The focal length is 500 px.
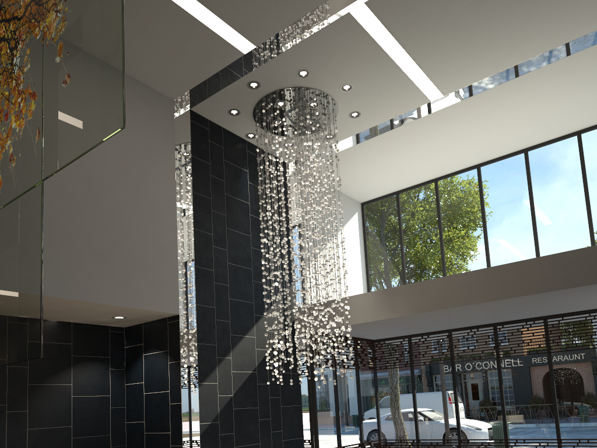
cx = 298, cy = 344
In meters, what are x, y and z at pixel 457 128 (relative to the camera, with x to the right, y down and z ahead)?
(2.67, -3.63, 8.42)

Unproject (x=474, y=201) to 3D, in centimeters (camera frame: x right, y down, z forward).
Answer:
(343, -279, 979)

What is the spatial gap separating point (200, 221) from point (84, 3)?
5.98 metres

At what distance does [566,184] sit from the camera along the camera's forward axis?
347 inches

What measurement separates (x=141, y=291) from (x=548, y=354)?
6.86 meters

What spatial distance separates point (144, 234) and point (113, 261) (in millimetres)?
638

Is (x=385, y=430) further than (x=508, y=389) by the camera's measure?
Yes

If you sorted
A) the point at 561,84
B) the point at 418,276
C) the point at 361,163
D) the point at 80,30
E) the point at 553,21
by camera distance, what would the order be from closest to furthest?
the point at 80,30 → the point at 553,21 → the point at 561,84 → the point at 361,163 → the point at 418,276

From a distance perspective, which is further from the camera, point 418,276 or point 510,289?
point 418,276

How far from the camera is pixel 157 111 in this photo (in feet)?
22.9

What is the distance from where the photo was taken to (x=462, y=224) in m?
9.92

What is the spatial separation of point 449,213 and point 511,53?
365 centimetres

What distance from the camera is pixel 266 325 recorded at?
23.6 feet

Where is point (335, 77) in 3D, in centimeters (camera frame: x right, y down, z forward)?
(51, -369, 695)

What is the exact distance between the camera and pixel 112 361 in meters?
7.42

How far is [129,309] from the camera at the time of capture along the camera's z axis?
20.9 feet

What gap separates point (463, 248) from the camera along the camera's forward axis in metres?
9.87

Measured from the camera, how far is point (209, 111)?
7.56 meters

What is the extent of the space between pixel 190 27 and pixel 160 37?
42 centimetres

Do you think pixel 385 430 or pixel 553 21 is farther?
pixel 385 430

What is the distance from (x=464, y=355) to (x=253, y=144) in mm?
5465

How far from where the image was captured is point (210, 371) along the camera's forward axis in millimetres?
7189

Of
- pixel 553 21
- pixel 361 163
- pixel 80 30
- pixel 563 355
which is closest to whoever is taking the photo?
pixel 80 30
